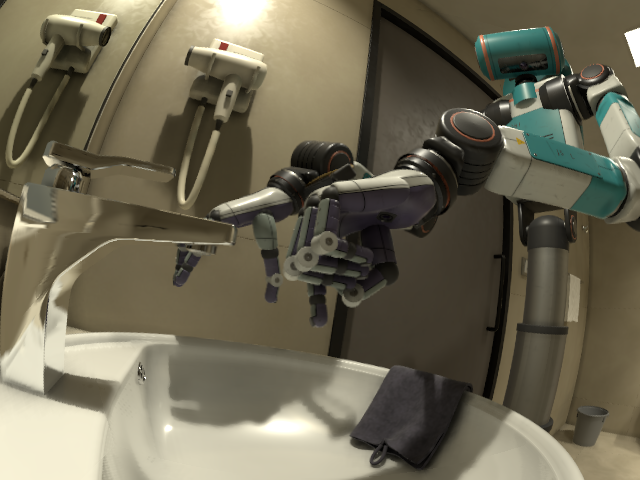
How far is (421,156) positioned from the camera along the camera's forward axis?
0.247m

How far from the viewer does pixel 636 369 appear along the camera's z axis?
1.292 m

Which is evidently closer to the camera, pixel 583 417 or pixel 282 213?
pixel 282 213

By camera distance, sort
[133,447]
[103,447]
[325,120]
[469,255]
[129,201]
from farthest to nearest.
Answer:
[469,255] > [325,120] > [129,201] > [133,447] > [103,447]

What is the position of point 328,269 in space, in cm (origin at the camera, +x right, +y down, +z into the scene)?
(0.6, 2.1, 21.2)

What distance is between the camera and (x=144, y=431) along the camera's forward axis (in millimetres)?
241

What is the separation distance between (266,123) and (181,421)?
625 millimetres

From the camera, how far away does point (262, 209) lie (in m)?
0.357

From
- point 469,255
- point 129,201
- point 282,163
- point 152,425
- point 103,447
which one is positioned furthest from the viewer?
point 469,255

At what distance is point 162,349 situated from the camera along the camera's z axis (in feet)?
1.113

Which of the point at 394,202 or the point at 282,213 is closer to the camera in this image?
the point at 394,202

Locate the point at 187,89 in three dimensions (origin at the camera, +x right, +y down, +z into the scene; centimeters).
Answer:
(-30.2, -34.3, 58.9)

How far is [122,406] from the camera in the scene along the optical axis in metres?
0.191

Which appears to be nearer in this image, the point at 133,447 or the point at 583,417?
the point at 133,447

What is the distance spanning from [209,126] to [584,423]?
274.7 cm

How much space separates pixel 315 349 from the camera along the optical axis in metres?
0.688

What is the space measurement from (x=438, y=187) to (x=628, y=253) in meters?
2.835

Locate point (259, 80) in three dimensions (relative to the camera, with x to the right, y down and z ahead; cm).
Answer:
(-12.8, -33.8, 57.3)

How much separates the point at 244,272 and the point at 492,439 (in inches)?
21.26

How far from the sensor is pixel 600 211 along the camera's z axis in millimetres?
251

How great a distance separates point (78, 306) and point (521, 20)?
1929 millimetres

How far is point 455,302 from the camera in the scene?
978mm

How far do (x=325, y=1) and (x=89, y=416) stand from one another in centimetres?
113.4
